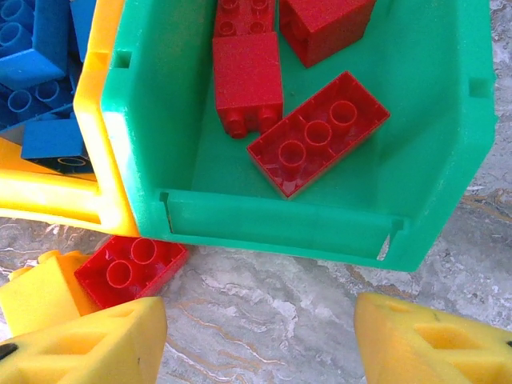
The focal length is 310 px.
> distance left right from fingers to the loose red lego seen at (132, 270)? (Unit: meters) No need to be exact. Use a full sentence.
The horizontal offset in the image from the tool tip to the loose red lego seen at (132, 270) is 0.06 m to the left.
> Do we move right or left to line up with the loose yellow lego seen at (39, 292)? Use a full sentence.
Measured against the claw, the loose yellow lego seen at (39, 292) lies left.
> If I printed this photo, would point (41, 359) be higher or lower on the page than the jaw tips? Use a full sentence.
Point (41, 359) is lower in the photo.
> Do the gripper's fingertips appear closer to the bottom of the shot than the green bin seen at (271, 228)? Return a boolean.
True.
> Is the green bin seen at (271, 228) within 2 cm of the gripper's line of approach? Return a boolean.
True
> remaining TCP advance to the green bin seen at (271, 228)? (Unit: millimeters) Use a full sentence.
Measured along the approach axis, the fingertips are short of the green bin seen at (271, 228) by 39 mm.
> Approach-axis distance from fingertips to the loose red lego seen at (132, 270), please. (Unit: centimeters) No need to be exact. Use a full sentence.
Depth-wise, along the approach, the loose red lego seen at (132, 270) lies in front of the fingers by 5 cm.
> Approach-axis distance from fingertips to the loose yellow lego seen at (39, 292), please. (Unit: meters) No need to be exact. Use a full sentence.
Looking down the gripper's axis, the fingertips are behind the loose yellow lego seen at (39, 292) by 0.04 m.
